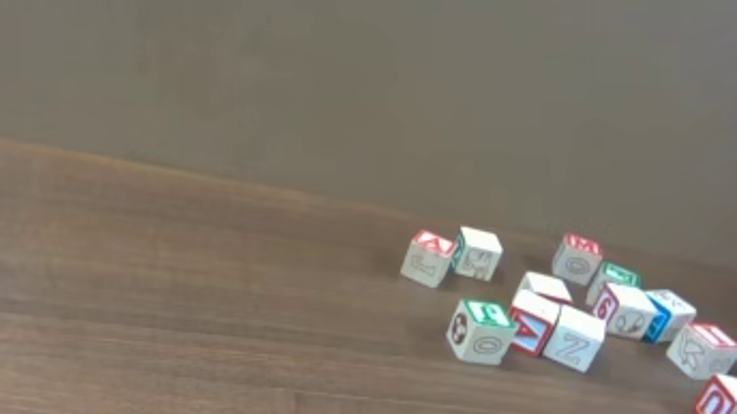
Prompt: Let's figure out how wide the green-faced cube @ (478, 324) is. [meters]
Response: I'd say 0.04m.

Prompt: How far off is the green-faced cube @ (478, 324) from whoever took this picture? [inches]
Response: Roughly 17in from the viewpoint.

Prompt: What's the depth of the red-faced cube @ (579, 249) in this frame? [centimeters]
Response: Roughly 58cm from the viewpoint.

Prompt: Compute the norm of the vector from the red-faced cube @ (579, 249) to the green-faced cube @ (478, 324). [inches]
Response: Approximately 8in.

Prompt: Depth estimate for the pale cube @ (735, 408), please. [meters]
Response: Around 0.43m.

